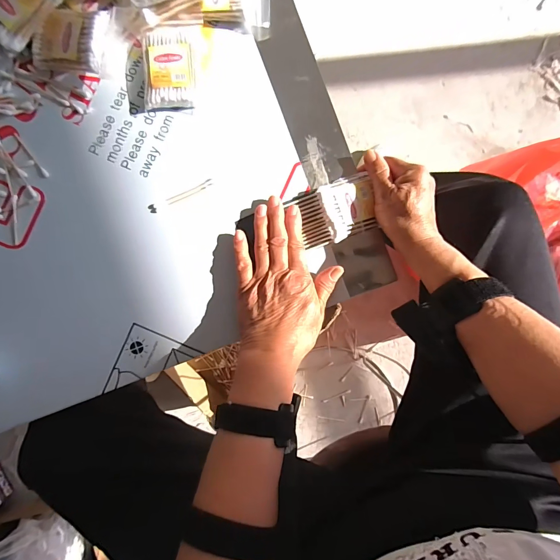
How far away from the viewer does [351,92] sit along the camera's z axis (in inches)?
32.92

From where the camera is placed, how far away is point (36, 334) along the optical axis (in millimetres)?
380

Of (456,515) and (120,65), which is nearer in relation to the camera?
(456,515)

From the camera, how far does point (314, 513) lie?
31.3 cm

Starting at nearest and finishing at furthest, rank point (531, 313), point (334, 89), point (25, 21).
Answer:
1. point (531, 313)
2. point (25, 21)
3. point (334, 89)

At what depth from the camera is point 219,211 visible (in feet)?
1.170

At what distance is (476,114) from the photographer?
0.840 metres

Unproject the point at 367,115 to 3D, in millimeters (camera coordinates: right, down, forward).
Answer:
(220, -415, 828)

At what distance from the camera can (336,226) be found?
0.346 metres

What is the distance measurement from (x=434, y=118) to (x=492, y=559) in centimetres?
91.5

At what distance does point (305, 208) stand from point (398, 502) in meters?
0.302

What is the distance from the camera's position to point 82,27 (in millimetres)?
317

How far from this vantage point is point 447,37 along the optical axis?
0.915 m

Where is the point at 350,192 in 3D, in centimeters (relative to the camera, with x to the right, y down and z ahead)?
(7.5, -9.4, 35.3)

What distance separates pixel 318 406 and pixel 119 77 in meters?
0.753

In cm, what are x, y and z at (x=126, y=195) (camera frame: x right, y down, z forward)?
(-16.3, -9.0, 35.1)

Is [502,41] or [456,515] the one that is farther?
[502,41]

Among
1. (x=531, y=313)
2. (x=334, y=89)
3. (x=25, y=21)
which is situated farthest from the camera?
(x=334, y=89)

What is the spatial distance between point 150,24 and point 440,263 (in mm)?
369

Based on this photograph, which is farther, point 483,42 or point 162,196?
point 483,42

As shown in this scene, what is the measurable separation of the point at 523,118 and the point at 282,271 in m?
0.898

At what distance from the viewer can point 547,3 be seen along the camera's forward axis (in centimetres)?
84.3

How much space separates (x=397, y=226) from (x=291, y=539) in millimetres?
311
